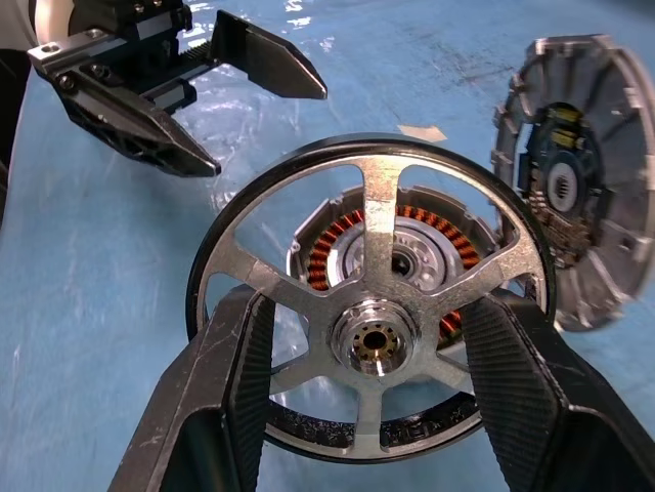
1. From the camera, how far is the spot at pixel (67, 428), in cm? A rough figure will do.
17 cm
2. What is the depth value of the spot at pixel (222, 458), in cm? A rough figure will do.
6 cm
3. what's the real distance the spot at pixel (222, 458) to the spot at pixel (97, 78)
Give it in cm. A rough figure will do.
15 cm
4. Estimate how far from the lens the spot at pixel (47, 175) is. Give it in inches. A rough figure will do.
11 in
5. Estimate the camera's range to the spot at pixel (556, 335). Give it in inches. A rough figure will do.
3 in
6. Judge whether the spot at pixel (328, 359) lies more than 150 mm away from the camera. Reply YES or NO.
NO
